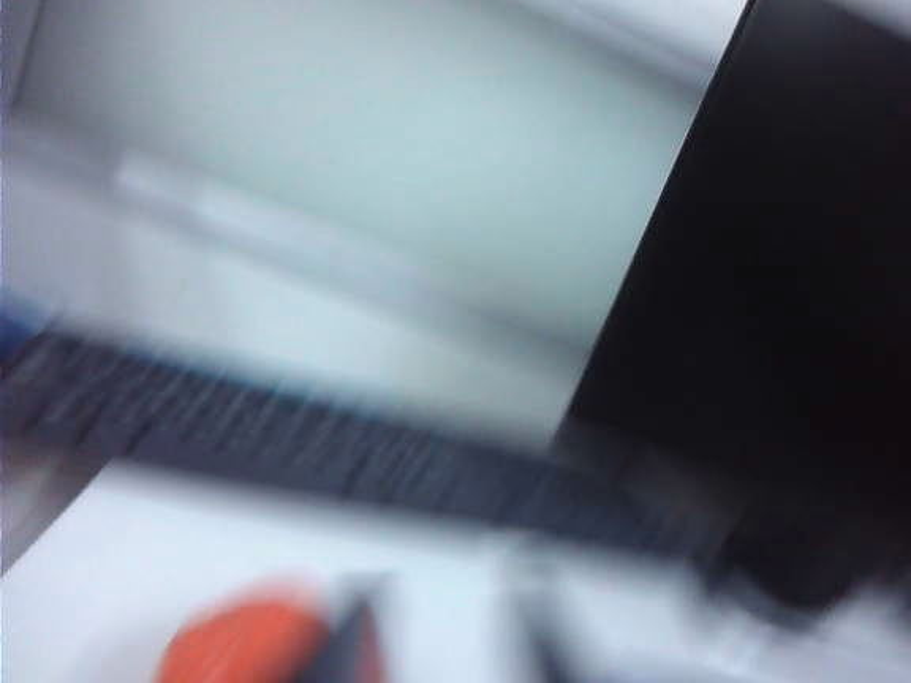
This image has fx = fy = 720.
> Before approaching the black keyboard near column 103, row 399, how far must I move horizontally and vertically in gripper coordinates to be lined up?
left 21.8 cm, down 15.4 cm
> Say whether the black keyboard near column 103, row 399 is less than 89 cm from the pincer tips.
yes
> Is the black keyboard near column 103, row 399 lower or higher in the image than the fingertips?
higher
